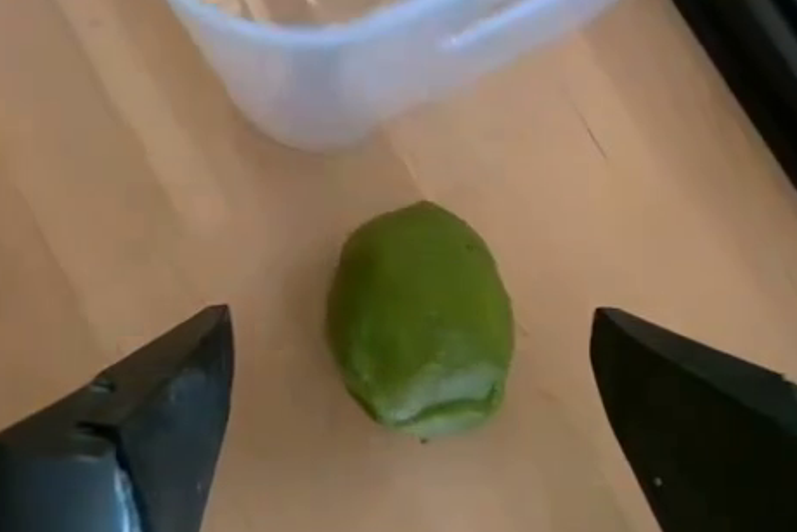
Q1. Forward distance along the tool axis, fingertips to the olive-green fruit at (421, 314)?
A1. 0.5 inches

